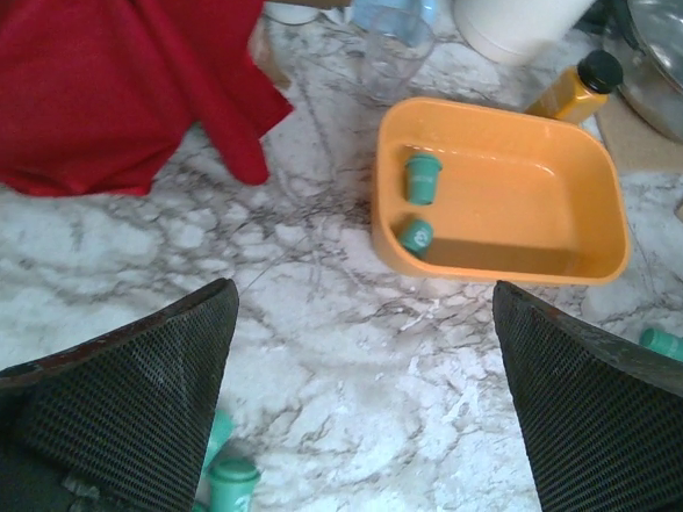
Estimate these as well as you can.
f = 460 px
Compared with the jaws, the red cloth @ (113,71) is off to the left.
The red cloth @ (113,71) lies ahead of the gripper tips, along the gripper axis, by 23.6 centimetres.
